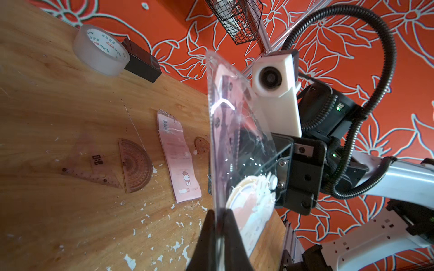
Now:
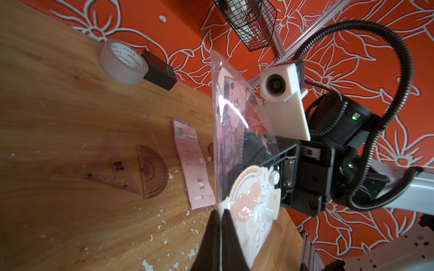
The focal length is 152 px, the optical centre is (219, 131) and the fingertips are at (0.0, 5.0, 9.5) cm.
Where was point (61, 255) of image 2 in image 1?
[32, 254]
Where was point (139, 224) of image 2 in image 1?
[121, 219]
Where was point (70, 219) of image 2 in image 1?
[42, 216]
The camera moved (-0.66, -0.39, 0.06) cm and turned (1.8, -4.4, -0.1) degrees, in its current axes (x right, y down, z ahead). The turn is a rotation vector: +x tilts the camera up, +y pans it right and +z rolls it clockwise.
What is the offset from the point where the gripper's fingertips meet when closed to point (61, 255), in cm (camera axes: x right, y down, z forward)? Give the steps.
In image 1: (32, 254)
Lens distortion: small
Without the rotation = (32, 254) rotated by (-1.8, 4.4, 0.1) degrees = (55, 251)
Disparity in x = 55 - 61 = -6 px, too small to triangulate
Depth: about 15.8 cm
Right of the camera: about -16.5 cm
Down from the camera: about 12.1 cm
From the fingertips = (right, down, depth) - fingertips = (-16.5, 12.1, 15.8) - (0.0, 5.0, 9.5) = (-16.5, 7.1, 6.3) cm
Would closing now pinch that exact spot? no
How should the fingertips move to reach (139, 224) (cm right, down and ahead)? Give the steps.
In image 1: (121, 219)
Lens distortion: small
Without the rotation = (121, 219) rotated by (-1.8, 4.4, 0.1) degrees = (135, 221)
Disparity in x = 135 - 139 = -4 px, too small to triangulate
Depth: about 22.6 cm
Right of the camera: about -11.9 cm
Down from the camera: about 13.1 cm
From the fingertips = (right, down, depth) - fingertips = (-11.9, 13.1, 22.6) - (0.0, 5.0, 9.5) = (-11.9, 8.1, 13.1) cm
Would closing now pinch that exact spot? no
